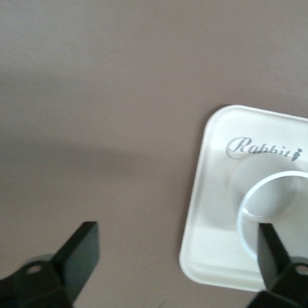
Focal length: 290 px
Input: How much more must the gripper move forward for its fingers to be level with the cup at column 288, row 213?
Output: The cup at column 288, row 213 is 17.3 cm ahead.
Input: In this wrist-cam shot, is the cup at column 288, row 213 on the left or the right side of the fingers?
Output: Easy: right.
